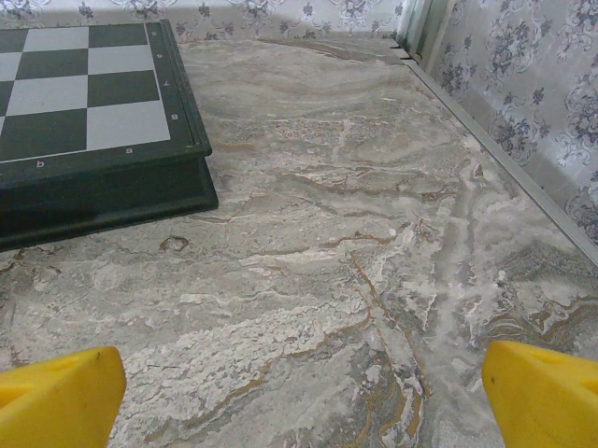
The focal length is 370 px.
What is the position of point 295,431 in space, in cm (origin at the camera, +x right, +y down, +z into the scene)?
(-0.2, 8.1, 14.1)

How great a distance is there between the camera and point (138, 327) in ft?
0.538

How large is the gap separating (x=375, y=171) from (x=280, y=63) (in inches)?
6.66

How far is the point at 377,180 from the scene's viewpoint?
0.805 feet

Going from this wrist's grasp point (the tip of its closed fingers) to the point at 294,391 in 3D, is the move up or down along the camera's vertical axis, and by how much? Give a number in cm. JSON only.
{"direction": "down", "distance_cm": 3.4}

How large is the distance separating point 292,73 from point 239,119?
0.304 feet

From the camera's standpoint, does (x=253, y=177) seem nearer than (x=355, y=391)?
No

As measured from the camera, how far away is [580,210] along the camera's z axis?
0.301 m

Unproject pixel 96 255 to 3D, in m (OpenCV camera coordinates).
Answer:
(-0.105, 0.016, 0.188)

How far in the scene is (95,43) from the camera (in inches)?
10.15

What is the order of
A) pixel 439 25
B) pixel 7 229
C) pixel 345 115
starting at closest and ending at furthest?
pixel 7 229 < pixel 345 115 < pixel 439 25

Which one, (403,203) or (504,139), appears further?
(504,139)

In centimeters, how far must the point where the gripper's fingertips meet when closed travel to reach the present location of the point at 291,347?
7.3

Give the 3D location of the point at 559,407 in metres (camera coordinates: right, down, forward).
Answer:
(0.049, 0.035, 0.069)

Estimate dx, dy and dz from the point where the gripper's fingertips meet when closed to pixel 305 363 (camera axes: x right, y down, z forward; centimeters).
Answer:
(0.1, 2.6, 6.6)

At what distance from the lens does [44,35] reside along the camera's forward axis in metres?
0.259

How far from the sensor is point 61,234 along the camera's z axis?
0.622 feet

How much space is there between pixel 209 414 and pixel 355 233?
11.9 cm

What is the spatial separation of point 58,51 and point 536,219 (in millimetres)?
337

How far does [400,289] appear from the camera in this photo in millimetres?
189

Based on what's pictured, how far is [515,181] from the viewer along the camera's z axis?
0.259m

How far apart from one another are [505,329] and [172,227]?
18.2 cm

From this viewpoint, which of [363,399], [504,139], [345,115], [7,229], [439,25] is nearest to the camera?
[363,399]

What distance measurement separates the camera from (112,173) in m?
0.181

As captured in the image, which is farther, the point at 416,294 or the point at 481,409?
the point at 416,294

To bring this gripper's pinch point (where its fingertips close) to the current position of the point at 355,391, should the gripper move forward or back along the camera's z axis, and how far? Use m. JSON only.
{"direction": "forward", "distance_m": 0.060}

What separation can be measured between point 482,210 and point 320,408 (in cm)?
16.3
